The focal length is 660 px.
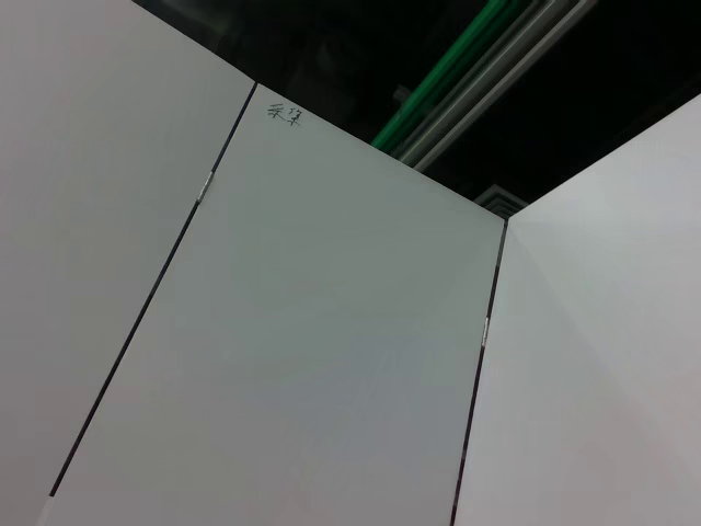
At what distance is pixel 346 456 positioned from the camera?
2.268 feet

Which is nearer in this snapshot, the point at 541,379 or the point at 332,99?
the point at 541,379

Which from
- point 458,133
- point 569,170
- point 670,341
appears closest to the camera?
point 670,341

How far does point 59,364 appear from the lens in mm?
605

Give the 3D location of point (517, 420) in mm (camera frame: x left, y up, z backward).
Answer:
(-171, -167, -714)

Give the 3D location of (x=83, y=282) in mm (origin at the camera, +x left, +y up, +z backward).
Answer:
(262, -17, -639)

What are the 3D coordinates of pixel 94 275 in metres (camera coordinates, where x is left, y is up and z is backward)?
(0.254, -0.010, -0.646)

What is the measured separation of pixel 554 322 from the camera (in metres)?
0.732

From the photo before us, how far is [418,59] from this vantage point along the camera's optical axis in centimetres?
214.4

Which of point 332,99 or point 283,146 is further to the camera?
point 332,99

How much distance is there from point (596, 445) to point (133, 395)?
0.426 meters

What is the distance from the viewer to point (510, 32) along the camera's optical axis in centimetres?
186.3

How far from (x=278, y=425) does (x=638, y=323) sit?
360mm

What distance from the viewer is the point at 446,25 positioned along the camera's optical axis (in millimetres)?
2044

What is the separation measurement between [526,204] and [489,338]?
5.869 ft

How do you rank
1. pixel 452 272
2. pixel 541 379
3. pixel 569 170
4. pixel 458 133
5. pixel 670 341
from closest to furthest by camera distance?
pixel 670 341 < pixel 541 379 < pixel 452 272 < pixel 458 133 < pixel 569 170

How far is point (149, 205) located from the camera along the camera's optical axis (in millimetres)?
694

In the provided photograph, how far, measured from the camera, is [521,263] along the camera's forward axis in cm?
84.5

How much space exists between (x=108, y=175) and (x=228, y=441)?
29.5 cm

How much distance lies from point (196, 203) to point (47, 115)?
168 mm

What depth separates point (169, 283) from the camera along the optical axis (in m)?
0.675

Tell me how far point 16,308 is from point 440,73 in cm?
163.2
